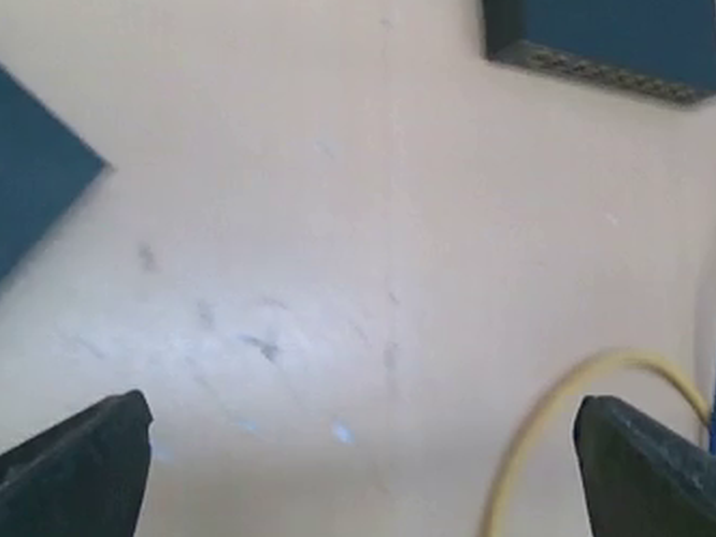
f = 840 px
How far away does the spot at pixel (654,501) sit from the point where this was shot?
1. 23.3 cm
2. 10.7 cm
2

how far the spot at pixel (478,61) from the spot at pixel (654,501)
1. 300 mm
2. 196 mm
1

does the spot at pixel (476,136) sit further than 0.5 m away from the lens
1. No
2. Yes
1

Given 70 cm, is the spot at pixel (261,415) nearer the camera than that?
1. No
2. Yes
2

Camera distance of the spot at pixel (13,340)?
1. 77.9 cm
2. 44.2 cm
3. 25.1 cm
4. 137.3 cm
3

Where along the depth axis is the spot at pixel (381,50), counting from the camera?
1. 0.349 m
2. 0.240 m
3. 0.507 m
1

